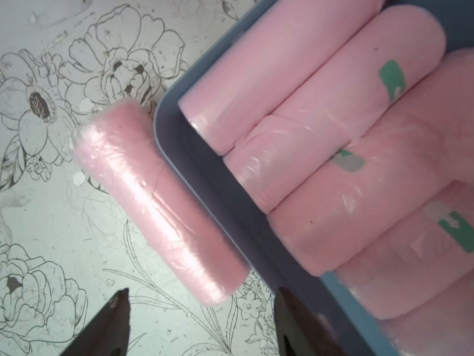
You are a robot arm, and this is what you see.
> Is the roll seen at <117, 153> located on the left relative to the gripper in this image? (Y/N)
Y
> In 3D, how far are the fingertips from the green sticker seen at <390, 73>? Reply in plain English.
About 144 millimetres.
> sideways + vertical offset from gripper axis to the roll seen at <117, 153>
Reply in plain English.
The sideways and vertical offset from the gripper's axis to the roll seen at <117, 153> is 54 millimetres to the left and 40 millimetres up.
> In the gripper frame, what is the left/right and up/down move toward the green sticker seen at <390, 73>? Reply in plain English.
Move 98 millimetres to the right and 81 millimetres up.
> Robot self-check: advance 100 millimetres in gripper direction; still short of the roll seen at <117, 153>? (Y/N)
N
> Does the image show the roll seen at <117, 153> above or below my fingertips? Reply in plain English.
In the image, the roll seen at <117, 153> is above the fingertips.
